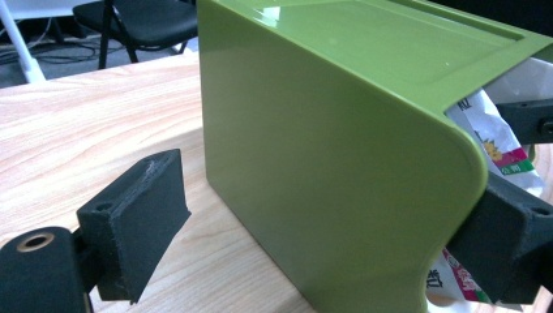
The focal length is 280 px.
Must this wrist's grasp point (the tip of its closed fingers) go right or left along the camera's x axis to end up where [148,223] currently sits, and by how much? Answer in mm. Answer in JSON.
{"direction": "left", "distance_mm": 43}

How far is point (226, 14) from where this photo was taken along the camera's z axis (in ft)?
0.391

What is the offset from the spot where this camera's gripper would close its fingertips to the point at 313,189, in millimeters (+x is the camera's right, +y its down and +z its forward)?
(5, 6, 1)

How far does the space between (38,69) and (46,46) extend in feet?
1.085

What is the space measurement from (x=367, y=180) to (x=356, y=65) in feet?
0.118

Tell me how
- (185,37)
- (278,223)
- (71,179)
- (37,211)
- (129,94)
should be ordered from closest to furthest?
(278,223) < (37,211) < (71,179) < (129,94) < (185,37)

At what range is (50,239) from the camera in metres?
0.060

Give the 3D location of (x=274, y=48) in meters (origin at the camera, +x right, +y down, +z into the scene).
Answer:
(-0.001, -0.040, 0.104)

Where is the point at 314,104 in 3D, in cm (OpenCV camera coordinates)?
(1.3, -1.8, 9.7)

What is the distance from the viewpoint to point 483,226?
69 millimetres

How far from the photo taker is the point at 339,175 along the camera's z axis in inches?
3.93

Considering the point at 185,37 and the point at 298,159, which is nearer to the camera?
the point at 298,159

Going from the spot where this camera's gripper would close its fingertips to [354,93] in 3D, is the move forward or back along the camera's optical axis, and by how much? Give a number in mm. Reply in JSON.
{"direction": "back", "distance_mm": 30}

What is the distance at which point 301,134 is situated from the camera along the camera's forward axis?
0.108m

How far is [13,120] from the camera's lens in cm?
23.4

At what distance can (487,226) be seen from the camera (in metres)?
0.068

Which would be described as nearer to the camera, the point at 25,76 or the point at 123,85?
the point at 123,85

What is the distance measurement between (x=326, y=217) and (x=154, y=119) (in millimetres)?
204

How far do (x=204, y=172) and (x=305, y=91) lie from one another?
0.459ft

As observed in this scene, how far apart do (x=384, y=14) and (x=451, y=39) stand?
40 mm

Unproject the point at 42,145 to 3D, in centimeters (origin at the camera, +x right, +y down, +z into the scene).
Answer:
(-18.2, -0.9, 21.8)

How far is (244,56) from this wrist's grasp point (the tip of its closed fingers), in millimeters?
55

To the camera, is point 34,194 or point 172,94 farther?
point 172,94

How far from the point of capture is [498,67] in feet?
0.331

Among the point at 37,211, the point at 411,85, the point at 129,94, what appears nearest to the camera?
the point at 411,85

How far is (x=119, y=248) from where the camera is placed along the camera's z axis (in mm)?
63
